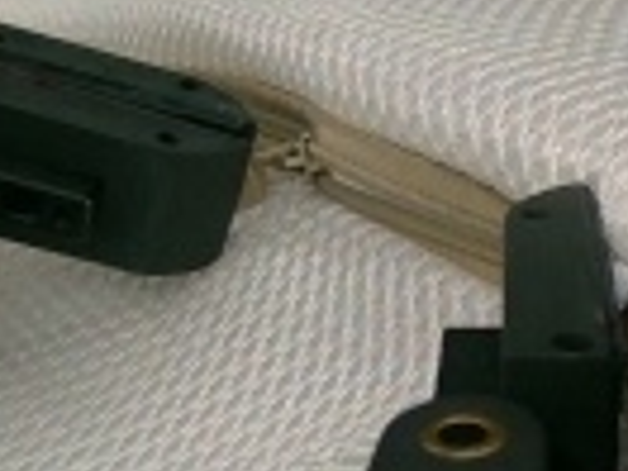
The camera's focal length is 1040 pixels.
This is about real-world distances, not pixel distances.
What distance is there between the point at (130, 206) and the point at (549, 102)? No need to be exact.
64 mm

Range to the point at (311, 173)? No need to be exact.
189 mm

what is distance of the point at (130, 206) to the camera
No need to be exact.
162 mm

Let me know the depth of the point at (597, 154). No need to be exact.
125 mm

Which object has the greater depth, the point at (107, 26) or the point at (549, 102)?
The point at (107, 26)

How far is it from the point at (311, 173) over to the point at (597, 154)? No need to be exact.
73 mm

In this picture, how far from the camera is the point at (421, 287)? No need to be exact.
168 mm

